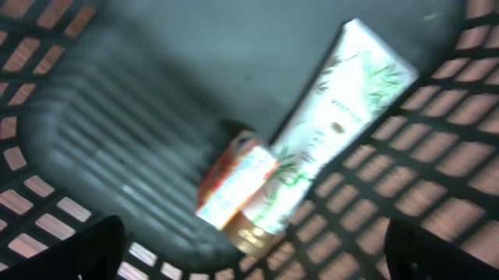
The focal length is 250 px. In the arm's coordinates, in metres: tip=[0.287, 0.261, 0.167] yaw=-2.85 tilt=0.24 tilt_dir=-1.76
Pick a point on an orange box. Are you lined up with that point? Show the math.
Orange box: at (246, 163)
Going straight down, the gripper lands at: (234, 152)
Error right in the picture ≈ 0.009 m
Error up in the picture ≈ -0.005 m
Picture right, in the arm's axes = (cos(yaw), sin(yaw)) = (cos(-2.85), sin(-2.85)) = (-0.958, -0.287)
Picture up, in the arm's axes = (-sin(yaw), cos(yaw)) = (0.287, -0.958)
Move = error right · picture right + error up · picture up = 0.009 · (-0.958, -0.287) + (-0.005) · (0.287, -0.958) = (-0.010, 0.002) m
Goal = tip + move = (0.287, 0.261) + (-0.010, 0.002) = (0.277, 0.263) m
Distance to move = √((-0.010)² + 0.002²) = 0.010 m
Lined up (within 0.02 m)? 0.010 < 0.02, so yes
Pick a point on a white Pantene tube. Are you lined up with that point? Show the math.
White Pantene tube: at (366, 76)
Going straight down, the gripper lands at: (234, 152)
Error right in the picture ≈ 0.113 m
Error up in the picture ≈ 0.059 m
Picture right, in the arm's axes = (cos(yaw), sin(yaw)) = (cos(-2.85), sin(-2.85)) = (-0.958, -0.287)
Picture up, in the arm's axes = (-sin(yaw), cos(yaw)) = (0.287, -0.958)
Move = error right · picture right + error up · picture up = 0.113 · (-0.958, -0.287) + 0.059 · (0.287, -0.958) = (-0.091, -0.089) m
Goal = tip + move = (0.287, 0.261) + (-0.091, -0.089) = (0.196, 0.172) m
Distance to move = √((-0.091)² + (-0.089)²) = 0.127 m
Lined up (within 0.02 m)? 0.127 ≥ 0.02, so no
